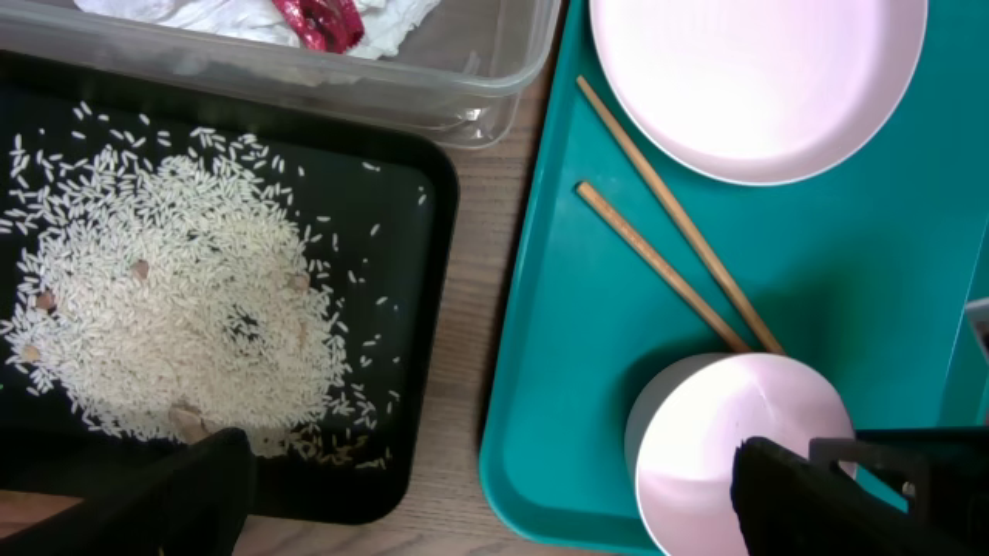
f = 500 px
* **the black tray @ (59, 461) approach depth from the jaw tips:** 11 cm
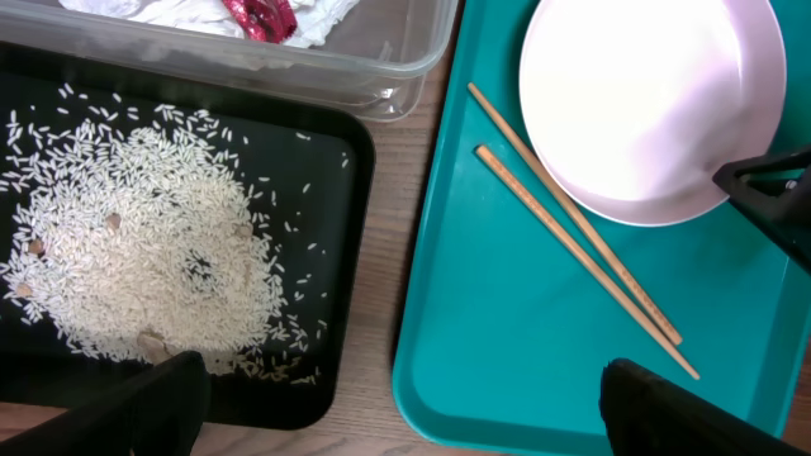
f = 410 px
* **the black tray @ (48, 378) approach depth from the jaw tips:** 11 cm
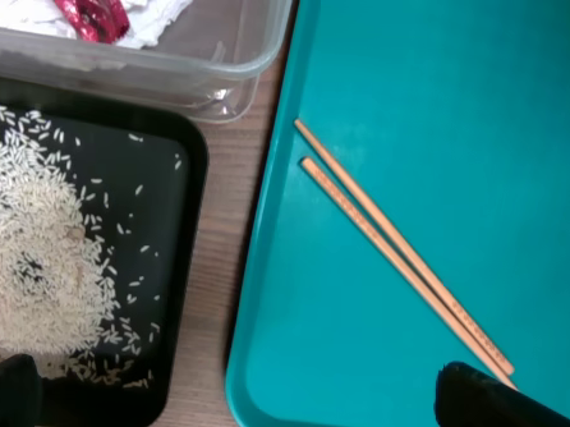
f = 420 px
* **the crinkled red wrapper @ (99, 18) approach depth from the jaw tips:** 18 cm
